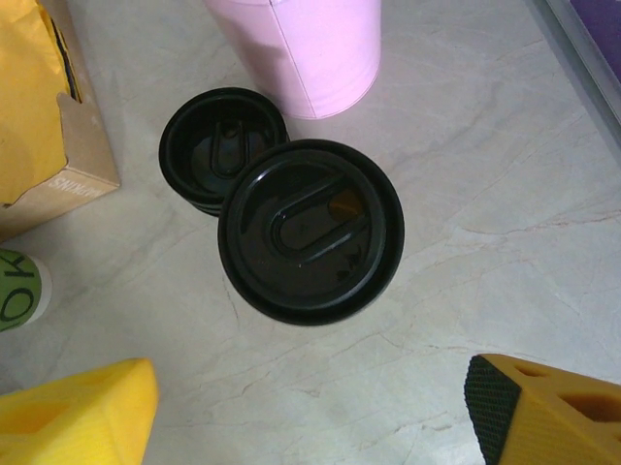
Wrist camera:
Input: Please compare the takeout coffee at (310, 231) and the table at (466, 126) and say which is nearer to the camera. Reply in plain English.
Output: Going with the takeout coffee.
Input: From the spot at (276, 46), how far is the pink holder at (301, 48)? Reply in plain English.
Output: The distance is about 14 mm.
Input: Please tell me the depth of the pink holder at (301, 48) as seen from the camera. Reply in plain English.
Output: 207 mm.
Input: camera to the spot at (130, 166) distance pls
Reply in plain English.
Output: Around 324 mm.
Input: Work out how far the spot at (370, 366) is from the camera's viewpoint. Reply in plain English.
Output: It's about 274 mm away.
